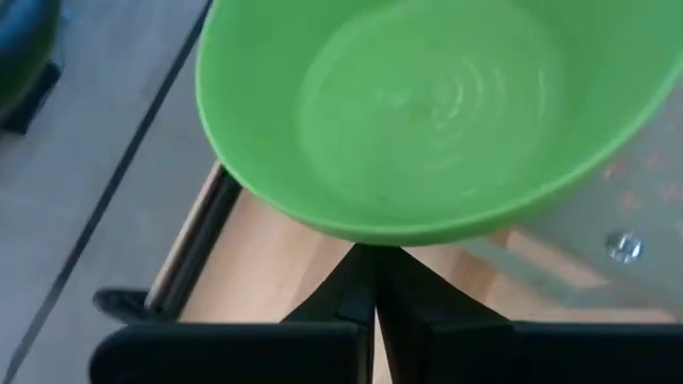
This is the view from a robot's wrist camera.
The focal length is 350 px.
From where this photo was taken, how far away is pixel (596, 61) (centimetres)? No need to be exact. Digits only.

11

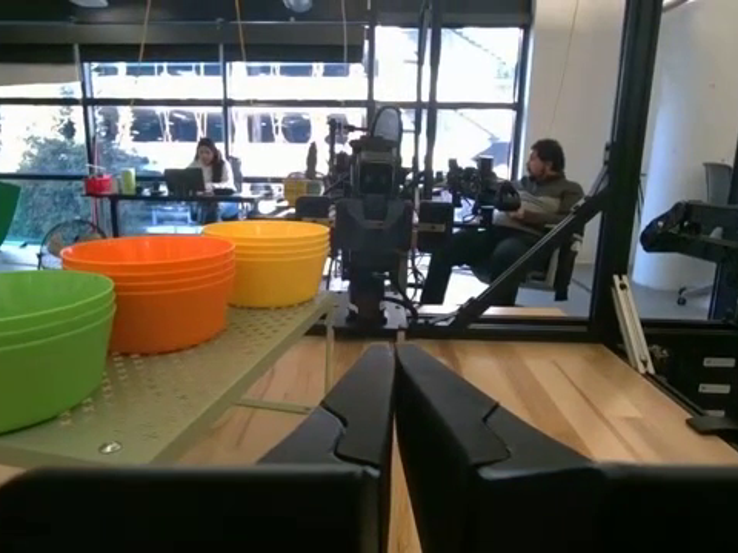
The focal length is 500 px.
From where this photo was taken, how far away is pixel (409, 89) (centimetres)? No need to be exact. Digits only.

416

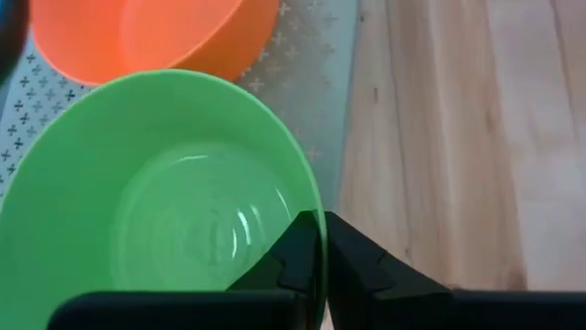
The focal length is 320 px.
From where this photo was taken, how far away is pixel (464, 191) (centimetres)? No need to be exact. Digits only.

24

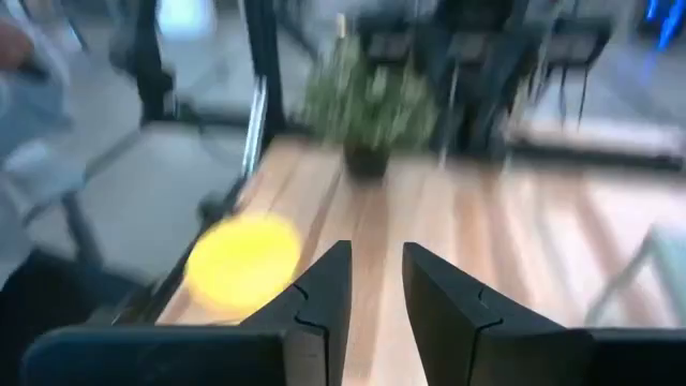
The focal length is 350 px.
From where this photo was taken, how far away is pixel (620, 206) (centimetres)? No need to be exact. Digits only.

52

